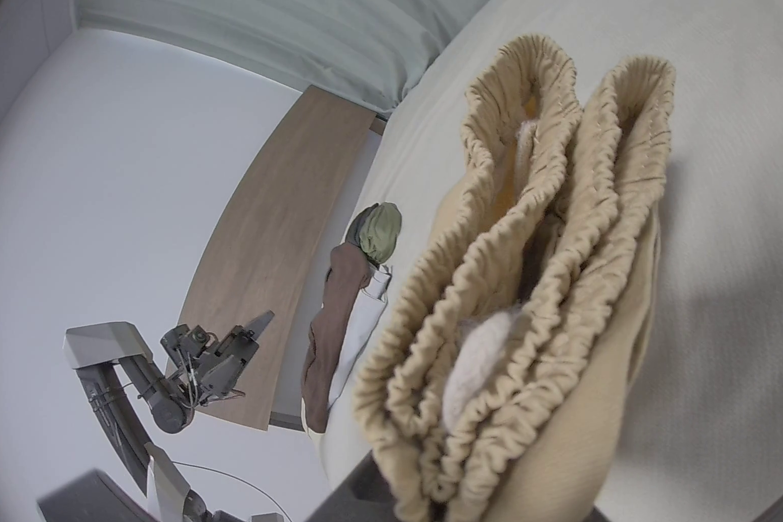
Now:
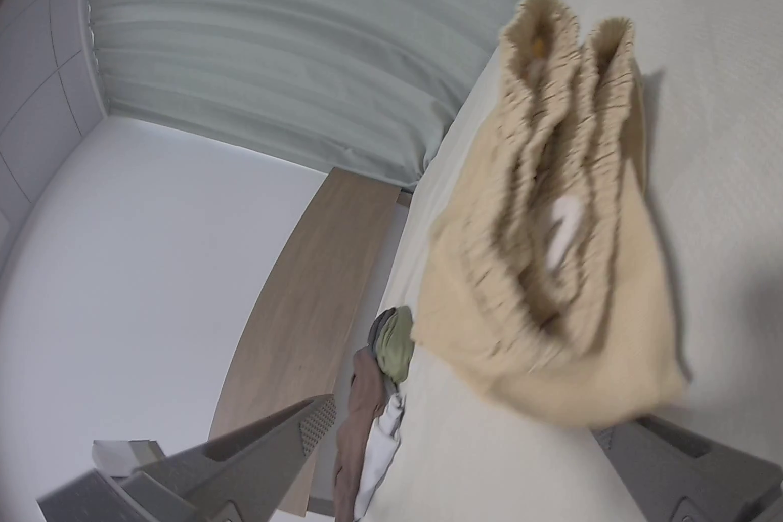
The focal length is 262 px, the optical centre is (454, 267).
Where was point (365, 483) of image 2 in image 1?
[346, 354]
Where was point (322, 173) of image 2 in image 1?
[297, 91]
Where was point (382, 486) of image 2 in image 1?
[364, 354]
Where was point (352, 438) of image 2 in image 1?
[330, 319]
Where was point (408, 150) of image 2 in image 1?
[389, 76]
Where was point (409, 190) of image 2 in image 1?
[384, 117]
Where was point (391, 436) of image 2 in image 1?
[378, 298]
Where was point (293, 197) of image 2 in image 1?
[266, 111]
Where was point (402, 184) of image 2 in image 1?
[377, 110]
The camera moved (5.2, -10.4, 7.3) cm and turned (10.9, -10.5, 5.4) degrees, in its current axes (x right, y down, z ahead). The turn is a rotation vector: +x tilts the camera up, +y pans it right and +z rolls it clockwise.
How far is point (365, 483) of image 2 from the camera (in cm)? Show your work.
Same point in image 1: (346, 354)
Lens distortion: too large to triangulate
Depth by eye ≈ 33.8 cm
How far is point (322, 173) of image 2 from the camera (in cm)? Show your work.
Same point in image 1: (297, 91)
Lens distortion: too large to triangulate
Depth by eye ≈ 128.8 cm
